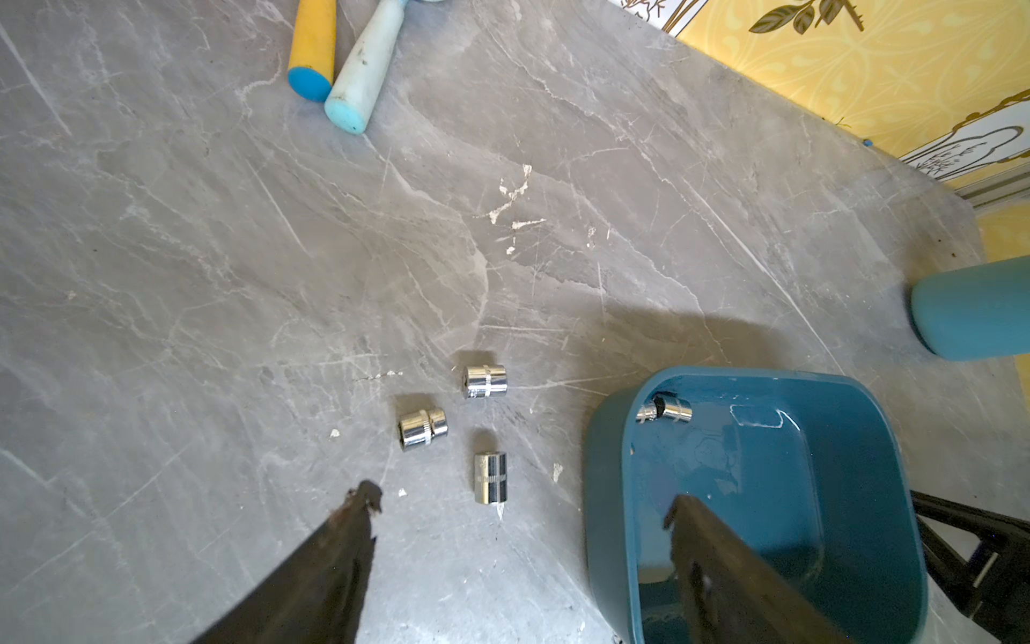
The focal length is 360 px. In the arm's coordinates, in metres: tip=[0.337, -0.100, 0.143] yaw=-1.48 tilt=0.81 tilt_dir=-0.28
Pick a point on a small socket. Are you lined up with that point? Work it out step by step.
Small socket: pixel (424, 425)
Where the gripper would land if lowered straight down: (438, 463)
Error right in the picture ≈ -0.012 m
Error up in the picture ≈ 0.020 m
Picture right, in the arm's axes = (cos(yaw), sin(yaw)) = (cos(-1.48), sin(-1.48)) = (0.091, -0.996)
Picture up, in the arm's axes = (-sin(yaw), cos(yaw)) = (0.996, 0.091)
Move = error right × picture right + error up × picture up = -0.012 × (0.091, -0.996) + 0.020 × (0.996, 0.091) = (0.019, 0.014) m
New position = tip + move = (0.337, -0.100) + (0.019, 0.014) = (0.356, -0.086) m
Distance to move = √(0.019² + 0.014²) = 0.024 m
Lined up (within 0.02 m)? 0.024 ≥ 0.02, so no
